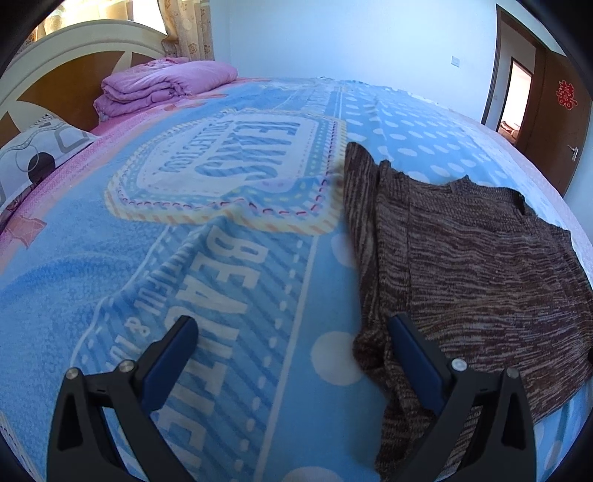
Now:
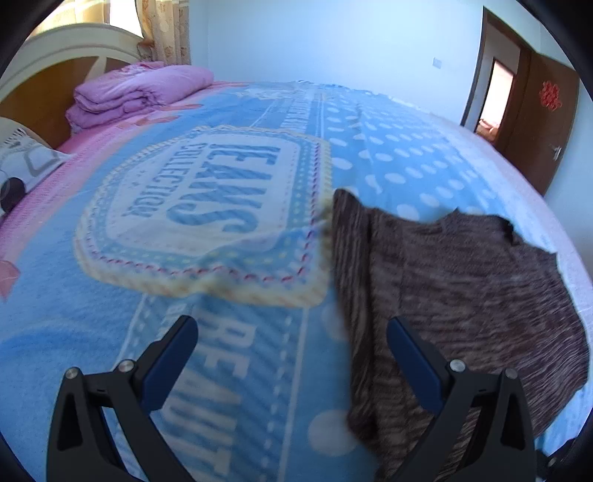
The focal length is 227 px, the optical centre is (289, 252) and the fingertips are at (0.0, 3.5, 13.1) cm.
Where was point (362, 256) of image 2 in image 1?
[370, 196]
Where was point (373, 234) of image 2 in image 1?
[381, 179]
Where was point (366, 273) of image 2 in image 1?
[373, 210]
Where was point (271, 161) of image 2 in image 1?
[292, 132]
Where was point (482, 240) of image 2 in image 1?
[491, 202]
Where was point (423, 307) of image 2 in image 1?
[431, 245]
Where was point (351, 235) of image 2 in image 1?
[361, 179]
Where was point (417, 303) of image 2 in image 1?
[424, 240]
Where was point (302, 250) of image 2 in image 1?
[316, 192]
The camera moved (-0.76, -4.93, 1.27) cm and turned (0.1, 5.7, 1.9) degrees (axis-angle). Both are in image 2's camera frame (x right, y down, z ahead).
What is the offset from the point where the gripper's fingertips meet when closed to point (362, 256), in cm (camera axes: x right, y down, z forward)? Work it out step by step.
In image 1: (370, 196)
Lens distortion: too large to triangulate
Estimated depth: about 16.2 cm
Right of the camera: about 5.4 cm
Down from the camera: about 0.3 cm
From the fingertips = (right, down, depth) - fingertips = (5.4, 0.3, 16.2) - (0.0, 3.5, 13.1) = (5.4, -3.2, 3.1) cm
Between the fingers? no
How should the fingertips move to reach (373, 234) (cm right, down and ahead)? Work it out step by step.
In image 1: (381, 179)
Lens distortion: too large to triangulate
Estimated depth: about 17.7 cm
Right of the camera: about 6.9 cm
Down from the camera: about -1.5 cm
From the fingertips = (right, down, depth) - fingertips = (6.9, -1.5, 17.7) - (0.0, 3.5, 13.1) = (6.9, -5.0, 4.6) cm
Between the fingers? no
